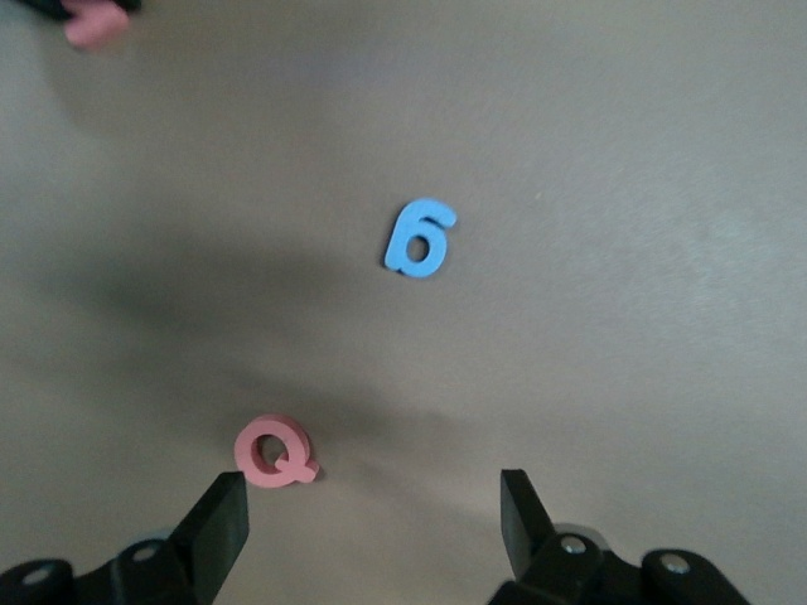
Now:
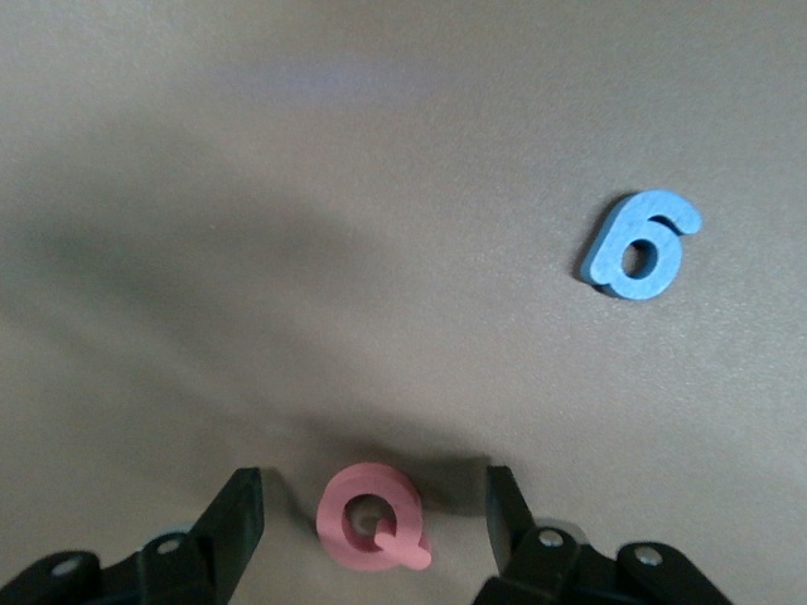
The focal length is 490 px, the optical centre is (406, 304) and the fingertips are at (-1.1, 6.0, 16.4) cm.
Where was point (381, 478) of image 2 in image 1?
[272, 422]
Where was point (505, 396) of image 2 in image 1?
[346, 353]
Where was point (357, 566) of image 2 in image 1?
[265, 484]
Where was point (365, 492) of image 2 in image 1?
[263, 432]
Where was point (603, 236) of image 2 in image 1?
[391, 235]
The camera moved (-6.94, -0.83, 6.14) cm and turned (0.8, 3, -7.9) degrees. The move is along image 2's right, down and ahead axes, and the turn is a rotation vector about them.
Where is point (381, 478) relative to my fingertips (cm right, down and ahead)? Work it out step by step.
Same point in image 1: (272, 422)
Lens distortion: small
With the camera's turn undone = (272, 422) rotated by (-0.8, -3, 7.9) degrees = (228, 410)
Shift in x = 228 - 381 = -153 px
Pixels from centre = 228 - 406 = -178 px
Depth = (focal length × move right - pixels from centre × move ahead) / shift = (490 × (-6.94) - (-178) × 6.14) / (-153) = (-3400.6 - (-1092.92)) / (-153) = -2307.68 / (-153) = 15.1 cm
Right of the camera = (x - centre x) × depth / focal length = (381 - 406) × 15.1 / 490 = -0.8 cm
Down from the camera = (y - centre y) × depth / focal length = (478 - 304) × 15.1 / 490 = 5.4 cm
From the fingertips = (right, down, depth) - fingertips = (-0.8, 5.4, 15.1) - (-1.1, 6.0, 16.4) = (0.3, -0.6, -1.3) cm
If I closed now, would that point be between the fingertips? yes
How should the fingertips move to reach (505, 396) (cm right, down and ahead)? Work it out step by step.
Same point in image 1: (346, 353)
Lens distortion: small
With the camera's turn undone = (346, 353) rotated by (-0.8, -3, 7.9) degrees = (313, 350)
Shift in x = 313 - 505 = -192 px
Pixels from centre = 313 - 406 = -93 px
Depth = (focal length × move right - pixels from centre × move ahead) / shift = (490 × (-6.94) - (-93) × 6.14) / (-192) = (-3400.6 - (-571.02)) / (-192) = -2829.58 / (-192) = 14.7 cm
Right of the camera = (x - centre x) × depth / focal length = (505 - 406) × 14.7 / 490 = 3.0 cm
Down from the camera = (y - centre y) × depth / focal length = (396 - 304) × 14.7 / 490 = 2.8 cm
From the fingertips = (right, down, depth) - fingertips = (3.0, 2.8, 14.7) - (-1.1, 6.0, 16.4) = (4.1, -3.2, -1.7) cm
If I closed now, would that point be between the fingertips? no
